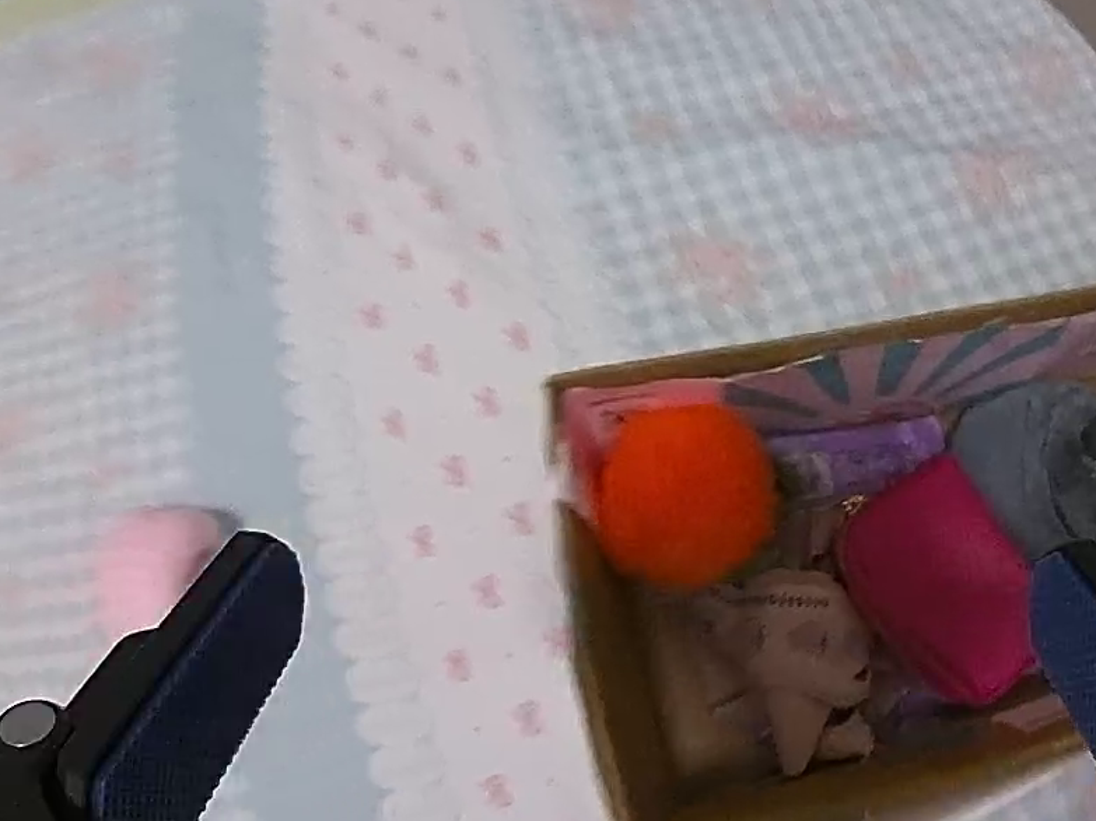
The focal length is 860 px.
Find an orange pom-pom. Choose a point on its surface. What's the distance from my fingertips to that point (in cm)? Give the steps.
Where the fingertips would meet: pixel (663, 549), depth ≈ 13.1 cm
Orange pom-pom: pixel (685, 493), depth ≈ 28.9 cm
Ahead = object depth - fingertip depth = 28.9 - 13.1 = 15.8 cm
Right of the fingertips ≈ 0.7 cm
Down from the fingertips ≈ 2.2 cm
Straight-line distance = √(ahead² + right² + down²) = √(15.8² + 0.7² + 2.2²) = 16.0 cm
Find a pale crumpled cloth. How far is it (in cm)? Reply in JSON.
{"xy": [797, 660], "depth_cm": 29.9}
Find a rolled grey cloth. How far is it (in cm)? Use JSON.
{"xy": [1049, 465], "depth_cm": 30.3}
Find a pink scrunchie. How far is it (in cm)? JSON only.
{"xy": [153, 562], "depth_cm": 31.2}
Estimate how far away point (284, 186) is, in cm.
42.5
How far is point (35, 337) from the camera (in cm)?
38.0
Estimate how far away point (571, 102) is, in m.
0.45
